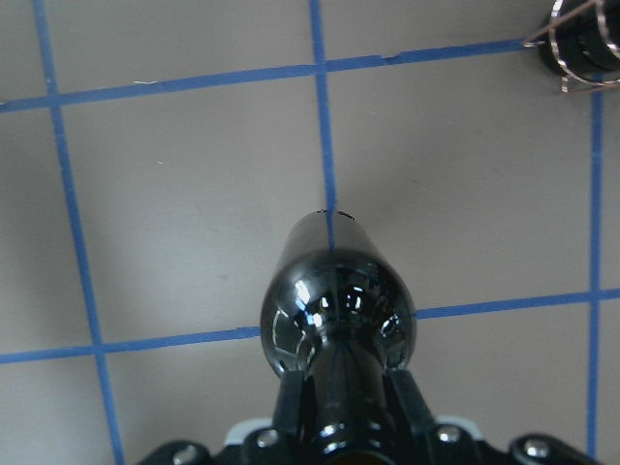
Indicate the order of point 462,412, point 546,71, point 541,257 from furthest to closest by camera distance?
point 462,412 > point 541,257 > point 546,71

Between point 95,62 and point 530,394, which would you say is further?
point 530,394

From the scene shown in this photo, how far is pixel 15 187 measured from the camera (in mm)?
420

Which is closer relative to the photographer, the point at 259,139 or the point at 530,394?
the point at 259,139

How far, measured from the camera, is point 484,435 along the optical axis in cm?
46.0

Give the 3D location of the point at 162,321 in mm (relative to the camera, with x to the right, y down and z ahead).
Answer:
(-147, 87, 441)

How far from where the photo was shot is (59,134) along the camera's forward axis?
412 mm

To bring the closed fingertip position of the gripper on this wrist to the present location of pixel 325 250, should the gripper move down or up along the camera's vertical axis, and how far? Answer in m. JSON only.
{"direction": "up", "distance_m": 0.049}

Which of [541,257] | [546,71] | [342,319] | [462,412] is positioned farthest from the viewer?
[462,412]

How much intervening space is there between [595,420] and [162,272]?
46.0cm

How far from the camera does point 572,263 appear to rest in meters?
0.429

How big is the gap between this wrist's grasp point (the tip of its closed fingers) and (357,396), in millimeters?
33

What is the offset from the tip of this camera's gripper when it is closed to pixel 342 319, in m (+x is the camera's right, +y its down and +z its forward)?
(0.000, -0.023, 0.020)

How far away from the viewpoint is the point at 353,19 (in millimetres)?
394

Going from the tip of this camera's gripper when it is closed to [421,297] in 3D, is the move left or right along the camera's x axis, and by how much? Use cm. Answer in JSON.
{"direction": "right", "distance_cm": 9.4}

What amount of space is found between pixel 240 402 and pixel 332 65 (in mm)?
337

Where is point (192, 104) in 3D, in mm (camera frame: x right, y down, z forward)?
(-108, -116, 407)

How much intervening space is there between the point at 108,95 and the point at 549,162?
40.7 centimetres

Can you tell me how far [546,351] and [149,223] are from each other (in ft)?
1.330

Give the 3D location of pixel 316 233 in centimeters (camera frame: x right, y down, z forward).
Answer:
(0.2, 0.1, 26.1)

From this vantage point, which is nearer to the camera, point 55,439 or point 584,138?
point 584,138

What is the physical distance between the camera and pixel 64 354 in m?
0.448

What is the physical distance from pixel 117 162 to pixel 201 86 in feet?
0.342

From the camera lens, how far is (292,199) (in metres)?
0.420

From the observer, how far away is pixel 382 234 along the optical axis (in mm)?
426

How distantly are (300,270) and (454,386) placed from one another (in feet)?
1.053

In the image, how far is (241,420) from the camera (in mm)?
458
